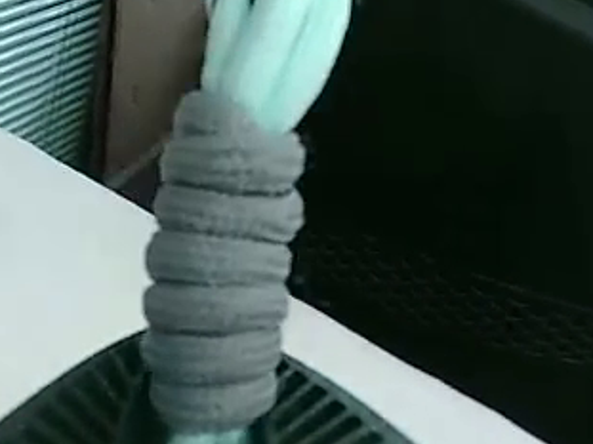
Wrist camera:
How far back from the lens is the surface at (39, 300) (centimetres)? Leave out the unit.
43.0
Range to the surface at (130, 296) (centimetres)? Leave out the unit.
45.0
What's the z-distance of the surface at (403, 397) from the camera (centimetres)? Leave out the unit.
44.6
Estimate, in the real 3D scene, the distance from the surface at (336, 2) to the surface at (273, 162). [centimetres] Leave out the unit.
2.6
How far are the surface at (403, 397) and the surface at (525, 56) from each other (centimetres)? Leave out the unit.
20.2
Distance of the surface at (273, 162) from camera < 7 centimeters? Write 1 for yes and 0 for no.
0
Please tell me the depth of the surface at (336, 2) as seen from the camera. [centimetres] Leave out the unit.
12.4
